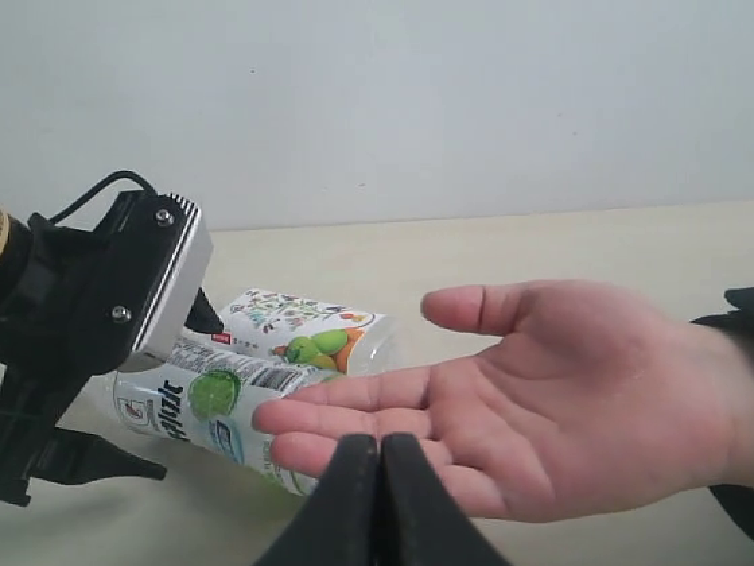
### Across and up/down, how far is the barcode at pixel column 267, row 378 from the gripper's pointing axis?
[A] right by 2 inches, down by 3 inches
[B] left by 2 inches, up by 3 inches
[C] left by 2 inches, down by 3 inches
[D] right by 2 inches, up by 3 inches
[C]

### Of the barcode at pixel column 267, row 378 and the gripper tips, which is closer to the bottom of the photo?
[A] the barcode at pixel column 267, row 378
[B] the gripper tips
[B]

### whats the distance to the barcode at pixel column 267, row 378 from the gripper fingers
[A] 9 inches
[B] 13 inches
[A]

